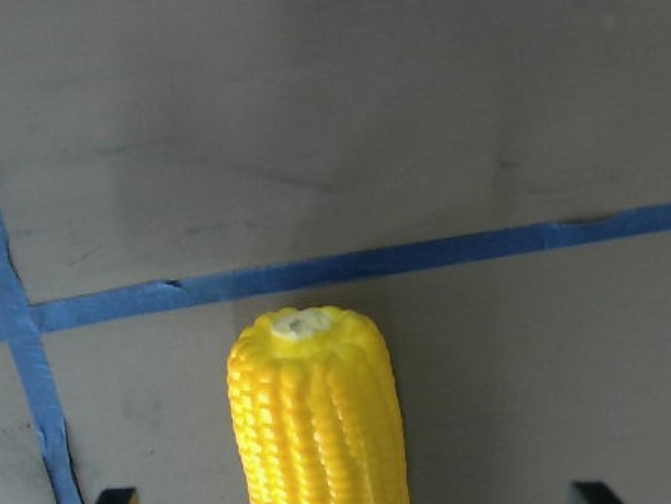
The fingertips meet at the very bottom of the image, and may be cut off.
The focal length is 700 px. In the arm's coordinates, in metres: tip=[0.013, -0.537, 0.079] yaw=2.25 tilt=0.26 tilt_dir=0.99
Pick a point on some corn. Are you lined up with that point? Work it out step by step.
Corn: at (316, 423)
Where the gripper would land: (326, 411)
Gap right in the picture ~ -0.003 m
Gap up in the picture ~ -0.004 m
Picture right, in the arm's axes = (cos(yaw), sin(yaw)) = (cos(2.25), sin(2.25)) = (-0.628, 0.778)
Picture up, in the arm's axes = (-sin(yaw), cos(yaw)) = (-0.778, -0.628)
Move = gap right * picture right + gap up * picture up = -0.003 * (-0.628, 0.778) + (-0.004) * (-0.778, -0.628) = (0.005, 0.000) m
Target = tip + move = (0.013, -0.537) + (0.005, 0.000) = (0.018, -0.537) m
Distance to move = sqrt(0.005**2 + 0.000**2) = 0.005 m
Lined up (within 0.02 m)? 0.005 < 0.02, so yes
